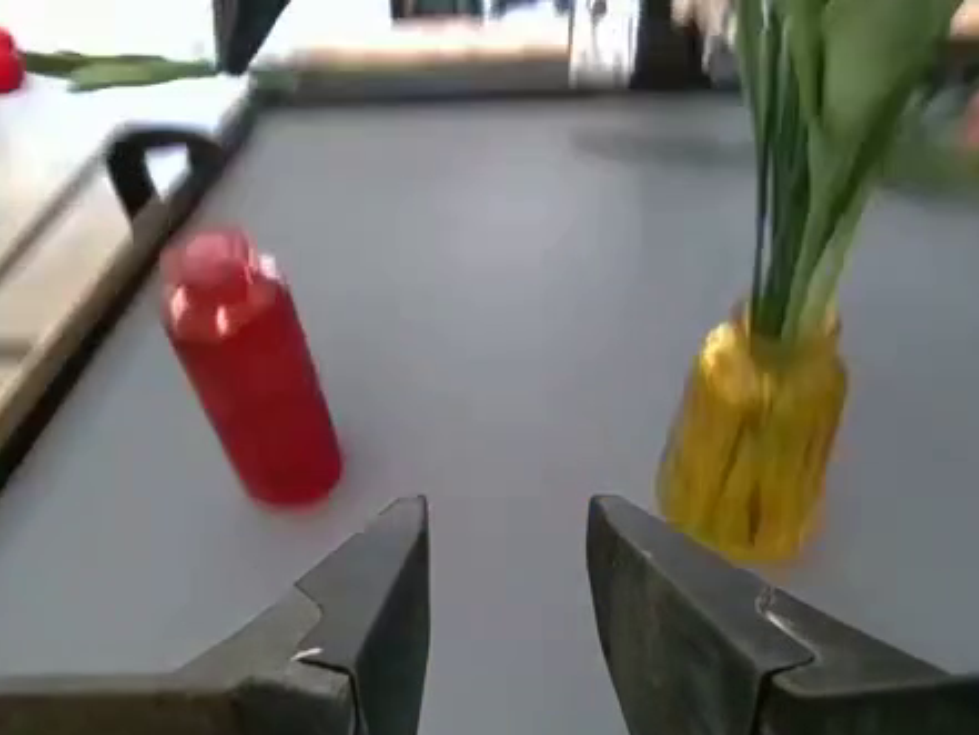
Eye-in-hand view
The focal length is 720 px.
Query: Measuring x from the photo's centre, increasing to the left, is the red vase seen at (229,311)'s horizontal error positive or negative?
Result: Positive.
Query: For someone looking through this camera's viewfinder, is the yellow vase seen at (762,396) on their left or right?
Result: Right.
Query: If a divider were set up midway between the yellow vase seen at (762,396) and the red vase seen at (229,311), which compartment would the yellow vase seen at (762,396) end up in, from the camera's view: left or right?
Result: Right.
